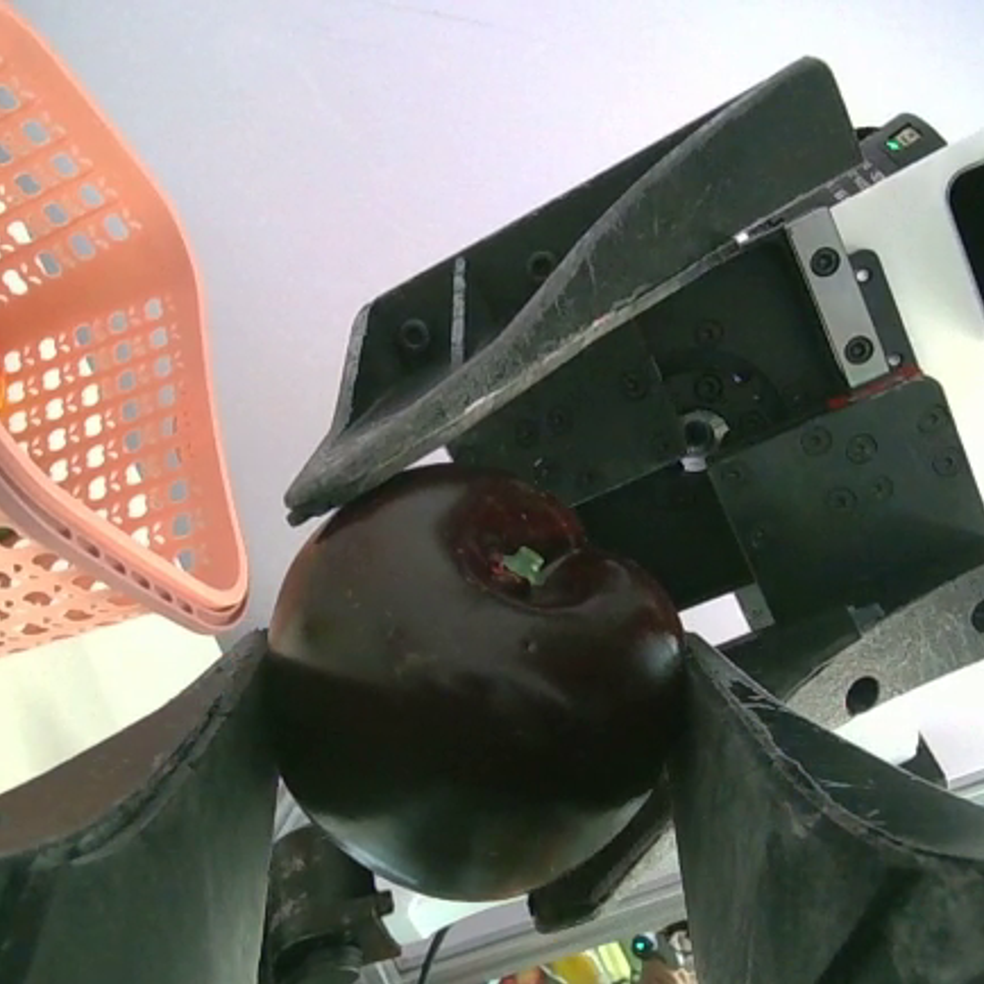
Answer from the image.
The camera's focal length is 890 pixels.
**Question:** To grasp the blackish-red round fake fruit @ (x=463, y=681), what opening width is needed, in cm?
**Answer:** About 6.0 centimeters across.

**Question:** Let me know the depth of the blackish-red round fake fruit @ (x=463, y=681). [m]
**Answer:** The blackish-red round fake fruit @ (x=463, y=681) sits about 0.109 meters away.

